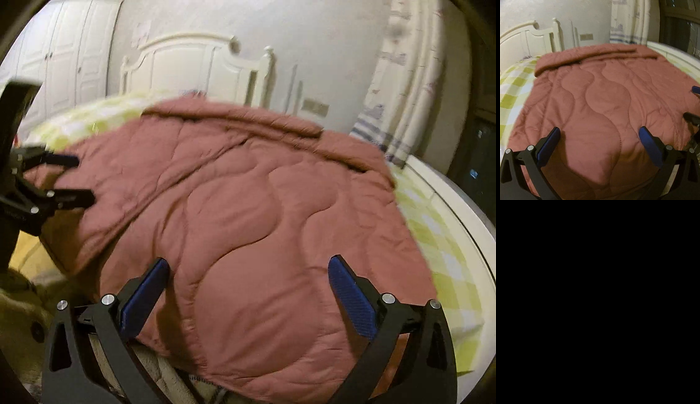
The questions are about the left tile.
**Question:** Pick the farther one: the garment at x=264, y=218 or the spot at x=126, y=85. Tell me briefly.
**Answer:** The spot at x=126, y=85 is farther.

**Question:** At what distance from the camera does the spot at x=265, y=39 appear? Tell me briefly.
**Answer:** That's 98.0 centimeters.

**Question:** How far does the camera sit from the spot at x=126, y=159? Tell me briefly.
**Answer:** I'd estimate 17.9 centimeters.

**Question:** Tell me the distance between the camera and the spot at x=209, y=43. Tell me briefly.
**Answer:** Roughly 105.1 centimeters.

